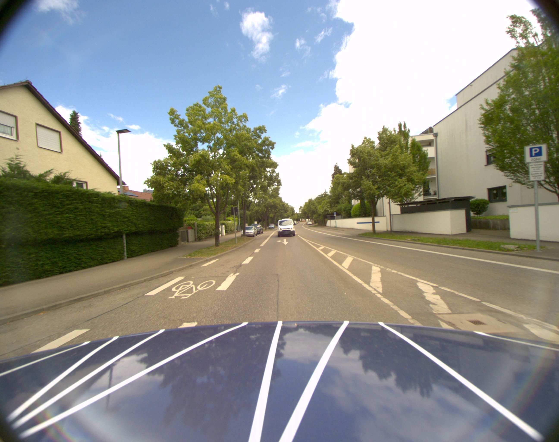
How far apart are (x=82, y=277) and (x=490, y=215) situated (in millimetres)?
23995

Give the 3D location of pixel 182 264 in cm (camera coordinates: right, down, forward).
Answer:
(-423, 177, 843)

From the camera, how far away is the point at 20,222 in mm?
5409

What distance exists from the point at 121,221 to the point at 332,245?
11255mm

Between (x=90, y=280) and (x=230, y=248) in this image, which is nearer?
(x=90, y=280)

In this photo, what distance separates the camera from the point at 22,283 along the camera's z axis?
18.5 ft

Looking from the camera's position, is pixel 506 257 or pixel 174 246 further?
pixel 174 246

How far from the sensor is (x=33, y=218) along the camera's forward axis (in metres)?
5.67

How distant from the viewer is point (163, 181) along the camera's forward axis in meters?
10.1

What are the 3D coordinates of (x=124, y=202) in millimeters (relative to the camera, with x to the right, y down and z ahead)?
(-6995, -944, 8826)

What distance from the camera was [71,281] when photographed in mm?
6228

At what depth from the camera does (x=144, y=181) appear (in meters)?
9.91

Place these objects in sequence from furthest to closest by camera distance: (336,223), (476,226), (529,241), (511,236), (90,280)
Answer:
1. (336,223)
2. (476,226)
3. (511,236)
4. (529,241)
5. (90,280)

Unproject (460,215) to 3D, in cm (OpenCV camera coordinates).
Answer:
(1182, -53, 1287)

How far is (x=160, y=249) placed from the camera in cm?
1236

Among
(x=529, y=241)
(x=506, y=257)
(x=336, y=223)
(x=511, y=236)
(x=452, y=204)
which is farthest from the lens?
(x=336, y=223)

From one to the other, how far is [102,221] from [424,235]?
19.2 meters

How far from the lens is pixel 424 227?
50.3 ft

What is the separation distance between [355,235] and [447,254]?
11752 millimetres

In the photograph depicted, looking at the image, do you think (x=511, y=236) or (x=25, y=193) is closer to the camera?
(x=25, y=193)

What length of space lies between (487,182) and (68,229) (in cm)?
2435

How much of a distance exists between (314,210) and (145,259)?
167 feet

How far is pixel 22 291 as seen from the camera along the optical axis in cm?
534
